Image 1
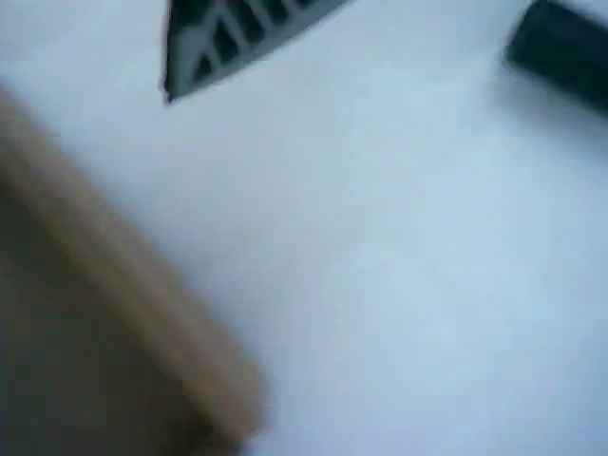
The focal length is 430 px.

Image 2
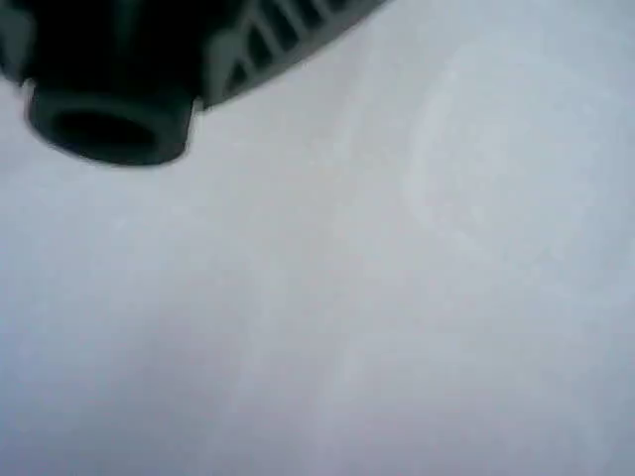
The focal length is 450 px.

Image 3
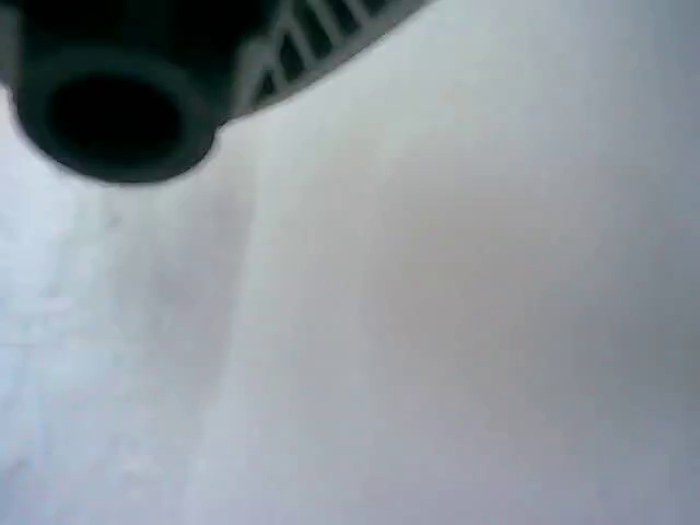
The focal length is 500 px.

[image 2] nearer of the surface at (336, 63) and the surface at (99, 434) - the surface at (336, 63)
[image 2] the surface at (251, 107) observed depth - 186 millimeters
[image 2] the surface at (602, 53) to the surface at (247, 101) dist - 138 millimeters
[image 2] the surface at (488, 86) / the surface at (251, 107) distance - 95 millimeters
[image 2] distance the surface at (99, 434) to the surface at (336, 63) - 226 millimeters
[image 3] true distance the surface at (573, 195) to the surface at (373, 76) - 86 millimeters
